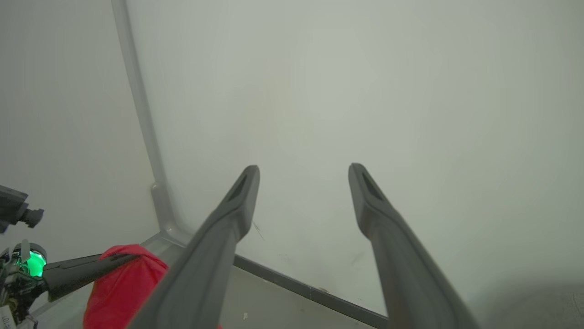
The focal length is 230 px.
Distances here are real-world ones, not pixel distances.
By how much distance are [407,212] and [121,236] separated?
739 millimetres

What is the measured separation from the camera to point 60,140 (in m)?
0.47

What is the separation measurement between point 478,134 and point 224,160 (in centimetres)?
50.6

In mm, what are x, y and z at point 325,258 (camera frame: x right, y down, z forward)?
(81, 230, 534)

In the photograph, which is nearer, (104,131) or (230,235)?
(230,235)

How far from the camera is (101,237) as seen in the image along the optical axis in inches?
22.71

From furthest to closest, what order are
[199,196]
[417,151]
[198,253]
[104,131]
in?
[199,196]
[104,131]
[417,151]
[198,253]

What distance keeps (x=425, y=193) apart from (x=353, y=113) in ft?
0.59

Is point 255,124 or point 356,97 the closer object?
point 356,97

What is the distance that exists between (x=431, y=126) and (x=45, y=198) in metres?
0.78

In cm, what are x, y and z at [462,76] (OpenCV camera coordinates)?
(23.2, -11.6, 29.8)

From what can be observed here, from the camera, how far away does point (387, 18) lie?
12.39 inches

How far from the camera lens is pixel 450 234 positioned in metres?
0.38

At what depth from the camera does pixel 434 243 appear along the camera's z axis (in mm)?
398

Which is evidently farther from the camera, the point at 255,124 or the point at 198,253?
the point at 255,124

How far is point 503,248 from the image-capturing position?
1.137 ft

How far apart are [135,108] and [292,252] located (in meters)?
0.58

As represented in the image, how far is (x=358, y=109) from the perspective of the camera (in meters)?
0.38

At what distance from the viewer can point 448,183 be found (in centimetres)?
35.3

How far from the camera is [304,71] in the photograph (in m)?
0.40

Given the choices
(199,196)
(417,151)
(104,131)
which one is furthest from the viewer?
(199,196)

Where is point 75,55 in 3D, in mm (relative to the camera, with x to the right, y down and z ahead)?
(-480, -238, 472)

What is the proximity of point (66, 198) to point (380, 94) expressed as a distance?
70.9 centimetres
